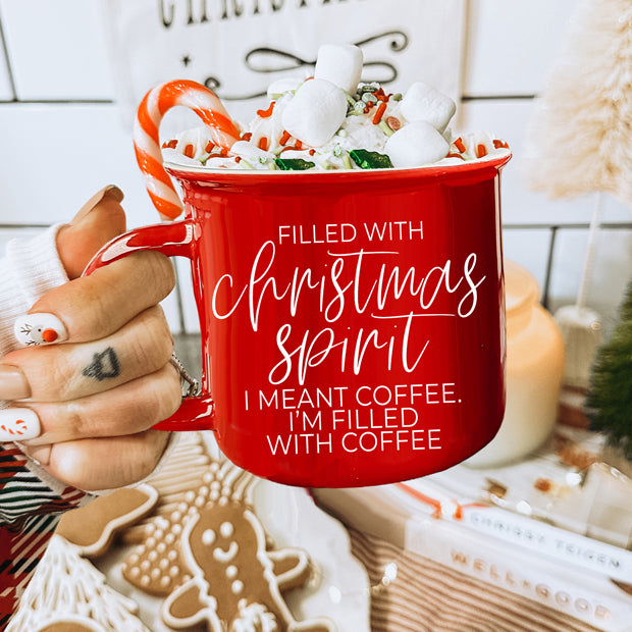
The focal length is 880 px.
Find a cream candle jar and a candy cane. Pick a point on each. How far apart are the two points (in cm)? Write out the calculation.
Cream candle jar: pixel (525, 372), depth ≈ 37.3 cm
Candy cane: pixel (152, 141), depth ≈ 28.6 cm
Offset across the image ≈ 16.4 cm
Depth offset = 37.3 - 28.6 = 8.7 cm
Straight-line distance = √(offset across the image² + depth offset²) = √(16.4² + 8.7²) = 18.6 cm
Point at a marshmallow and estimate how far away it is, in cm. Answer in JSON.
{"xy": [315, 112], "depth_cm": 23.8}
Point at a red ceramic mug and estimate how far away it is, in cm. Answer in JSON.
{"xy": [344, 318], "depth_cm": 23.3}
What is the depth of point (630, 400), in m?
0.368
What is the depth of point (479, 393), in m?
0.250
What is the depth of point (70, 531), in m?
0.350
